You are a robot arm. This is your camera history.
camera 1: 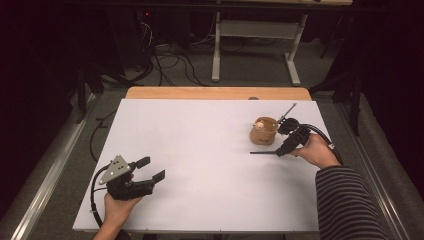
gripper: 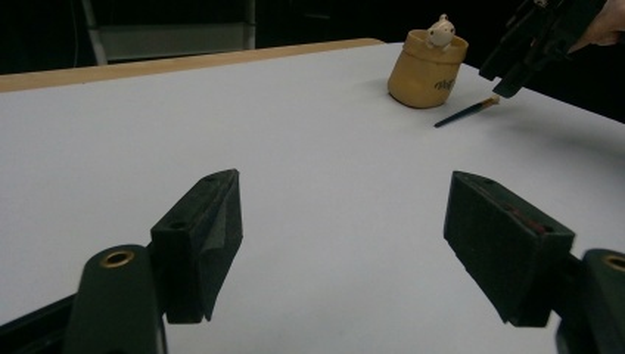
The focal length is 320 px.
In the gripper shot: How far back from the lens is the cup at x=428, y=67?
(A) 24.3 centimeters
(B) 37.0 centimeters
B
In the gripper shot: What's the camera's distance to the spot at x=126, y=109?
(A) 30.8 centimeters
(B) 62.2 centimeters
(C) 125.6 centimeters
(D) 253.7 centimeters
A
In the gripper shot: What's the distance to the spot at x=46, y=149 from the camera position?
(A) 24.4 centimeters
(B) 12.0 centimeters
A
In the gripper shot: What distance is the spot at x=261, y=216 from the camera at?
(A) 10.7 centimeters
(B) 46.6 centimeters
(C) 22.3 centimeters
C
